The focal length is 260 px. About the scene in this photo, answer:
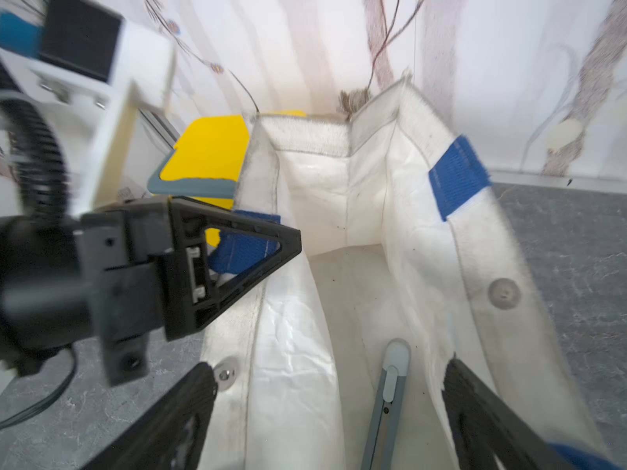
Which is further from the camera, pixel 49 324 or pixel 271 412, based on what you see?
pixel 271 412

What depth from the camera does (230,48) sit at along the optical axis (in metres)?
0.442

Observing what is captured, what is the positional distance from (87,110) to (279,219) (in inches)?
4.18

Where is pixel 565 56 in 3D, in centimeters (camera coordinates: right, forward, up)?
(29.2, 29.0, 19.2)

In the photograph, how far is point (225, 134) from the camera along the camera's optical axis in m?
0.390

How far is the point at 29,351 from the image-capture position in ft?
0.382

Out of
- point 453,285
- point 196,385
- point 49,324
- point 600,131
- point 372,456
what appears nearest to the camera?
point 196,385

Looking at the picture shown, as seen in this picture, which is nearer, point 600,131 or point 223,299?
point 223,299

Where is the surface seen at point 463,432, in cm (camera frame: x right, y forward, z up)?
(4.7, 8.3, -5.8)

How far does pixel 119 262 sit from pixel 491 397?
129 mm

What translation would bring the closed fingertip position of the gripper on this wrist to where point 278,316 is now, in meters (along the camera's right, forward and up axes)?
(-0.026, 0.072, 0.001)

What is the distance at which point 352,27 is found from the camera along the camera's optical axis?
0.352 m

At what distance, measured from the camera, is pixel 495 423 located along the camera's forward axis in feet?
0.219

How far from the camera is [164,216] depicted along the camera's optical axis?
10.5 centimetres

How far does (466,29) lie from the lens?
1.003ft

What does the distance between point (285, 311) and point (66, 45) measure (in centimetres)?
15.7

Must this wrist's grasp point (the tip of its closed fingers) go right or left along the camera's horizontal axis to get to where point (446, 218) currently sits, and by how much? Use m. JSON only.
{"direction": "right", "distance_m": 0.080}

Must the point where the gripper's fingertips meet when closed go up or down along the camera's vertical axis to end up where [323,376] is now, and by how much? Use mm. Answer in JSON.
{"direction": "down", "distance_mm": 33}

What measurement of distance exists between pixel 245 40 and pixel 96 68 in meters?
0.381

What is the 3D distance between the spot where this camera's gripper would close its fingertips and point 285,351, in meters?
0.074

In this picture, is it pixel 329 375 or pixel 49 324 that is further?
pixel 329 375

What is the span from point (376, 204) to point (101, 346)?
9.10 inches

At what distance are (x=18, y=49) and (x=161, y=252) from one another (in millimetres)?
97

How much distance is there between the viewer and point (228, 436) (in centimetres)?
13.9

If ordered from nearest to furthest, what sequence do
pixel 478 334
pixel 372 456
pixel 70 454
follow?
pixel 478 334
pixel 372 456
pixel 70 454

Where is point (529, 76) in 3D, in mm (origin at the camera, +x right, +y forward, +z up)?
(271, 316, 185)

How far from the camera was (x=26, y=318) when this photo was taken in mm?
109
